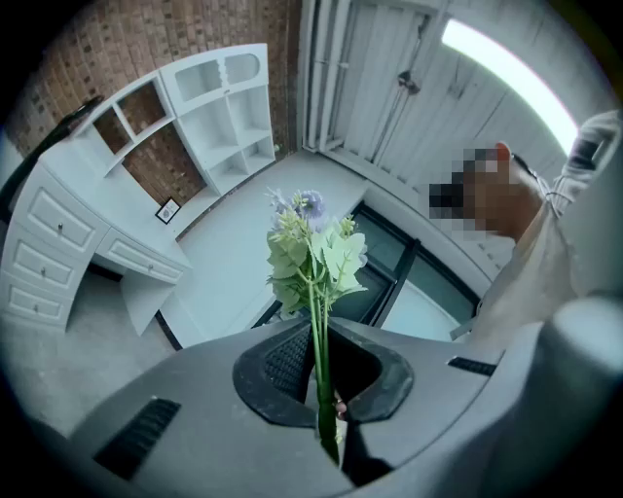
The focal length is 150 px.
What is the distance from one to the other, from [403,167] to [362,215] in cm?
83.8

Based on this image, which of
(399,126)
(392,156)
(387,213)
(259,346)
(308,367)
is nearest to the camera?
(259,346)

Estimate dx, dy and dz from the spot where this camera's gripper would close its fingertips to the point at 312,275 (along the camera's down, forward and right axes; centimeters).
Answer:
(-3.0, 0.6, -1.0)

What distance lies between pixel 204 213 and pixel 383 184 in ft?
6.77

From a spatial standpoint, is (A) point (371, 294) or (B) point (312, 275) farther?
(A) point (371, 294)

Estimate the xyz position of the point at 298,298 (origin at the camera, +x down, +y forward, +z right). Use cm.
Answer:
(4.2, 11.5, -1.3)

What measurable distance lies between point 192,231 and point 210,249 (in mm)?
363

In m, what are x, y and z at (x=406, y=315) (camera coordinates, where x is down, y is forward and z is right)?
(0.883, 1.601, 1.161)

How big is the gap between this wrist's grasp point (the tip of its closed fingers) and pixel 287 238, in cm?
6.7

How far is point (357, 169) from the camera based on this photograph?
1.76m

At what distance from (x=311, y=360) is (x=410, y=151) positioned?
6.518 ft

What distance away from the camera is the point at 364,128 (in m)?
1.46

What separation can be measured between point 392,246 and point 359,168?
1.14 metres

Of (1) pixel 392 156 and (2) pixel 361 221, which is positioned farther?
(2) pixel 361 221

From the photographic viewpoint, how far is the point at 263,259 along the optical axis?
1231 mm

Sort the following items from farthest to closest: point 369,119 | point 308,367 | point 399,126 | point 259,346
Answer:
point 369,119
point 399,126
point 308,367
point 259,346

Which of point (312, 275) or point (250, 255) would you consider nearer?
point (312, 275)

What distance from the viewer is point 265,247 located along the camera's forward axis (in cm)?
127.5

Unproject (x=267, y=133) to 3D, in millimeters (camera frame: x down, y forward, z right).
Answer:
(-950, 1033, -401)

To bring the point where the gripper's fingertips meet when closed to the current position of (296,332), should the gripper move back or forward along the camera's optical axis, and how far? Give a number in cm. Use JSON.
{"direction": "back", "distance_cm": 2.6}

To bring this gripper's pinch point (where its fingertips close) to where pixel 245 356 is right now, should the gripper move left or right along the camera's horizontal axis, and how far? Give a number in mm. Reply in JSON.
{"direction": "left", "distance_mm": 40}

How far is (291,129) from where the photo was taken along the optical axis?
60.83 inches

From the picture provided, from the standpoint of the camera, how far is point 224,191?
1077mm

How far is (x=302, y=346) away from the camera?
0.09 m

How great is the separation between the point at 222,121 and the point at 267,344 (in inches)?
54.24

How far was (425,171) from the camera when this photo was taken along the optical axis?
53.17 inches

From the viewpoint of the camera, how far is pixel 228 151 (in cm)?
89.8
